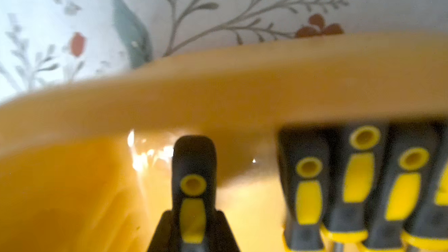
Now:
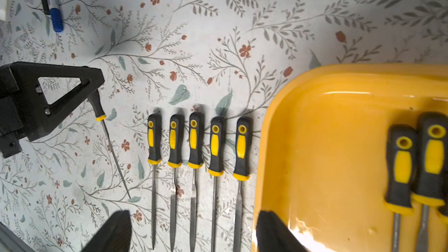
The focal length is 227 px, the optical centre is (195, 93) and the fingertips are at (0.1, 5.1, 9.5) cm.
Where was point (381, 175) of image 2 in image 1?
[280, 203]
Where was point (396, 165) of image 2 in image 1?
[299, 203]
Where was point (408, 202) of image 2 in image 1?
[317, 242]
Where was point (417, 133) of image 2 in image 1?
[332, 143]
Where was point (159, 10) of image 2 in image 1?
out of view
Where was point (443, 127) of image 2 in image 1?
[376, 128]
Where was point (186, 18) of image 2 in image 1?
out of view
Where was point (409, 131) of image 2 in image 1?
[319, 141]
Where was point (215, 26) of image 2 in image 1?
out of view
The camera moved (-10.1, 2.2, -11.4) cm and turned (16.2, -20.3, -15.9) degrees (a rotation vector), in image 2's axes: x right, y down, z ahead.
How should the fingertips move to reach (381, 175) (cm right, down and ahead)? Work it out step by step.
Match in image 1: (280, 203)
Lens distortion: small
Corrected for the turn = (280, 203) rotated by (-16.2, 20.3, 15.9) degrees = (364, 388)
Disparity in y = 388 − 175 = 213 px
Pixels from centre = 388 − 93 = 295 px
Depth = (focal length × move down − pixels from centre × move ahead) ÷ disparity = (227 × 2.2 − 295 × (-11.4)) ÷ 213 = (499.4 − (-3363)) ÷ 213 = 3862.4 ÷ 213 = 18.1 cm
Right of the camera ≈ 14.9 cm
Down from the camera ≈ 6.1 cm
Offset = (right, down, depth) − fingertips = (14.9, 6.1, 18.1) − (0.1, 5.1, 9.5) = (14.8, 1.0, 8.6) cm
Between the fingers? no
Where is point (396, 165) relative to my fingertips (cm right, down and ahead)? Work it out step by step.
Match in image 1: (299, 203)
Lens distortion: small
Corrected for the turn = (299, 203) rotated by (-16.2, 20.3, 15.9) degrees = (400, 409)
Disparity in y = 409 − 165 = 244 px
Pixels from centre = 409 − 93 = 316 px
Depth = (focal length × move down − pixels from centre × move ahead) ÷ disparity = (227 × 2.2 − 316 × (-11.4)) ÷ 244 = (499.4 − (-3602.4)) ÷ 244 = 4101.8 ÷ 244 = 16.8 cm
Right of the camera ≈ 15.0 cm
Down from the camera ≈ 5.0 cm
Offset = (right, down, depth) − fingertips = (15.0, 5.0, 16.8) − (0.1, 5.1, 9.5) = (14.9, -0.1, 7.3) cm
Between the fingers? no
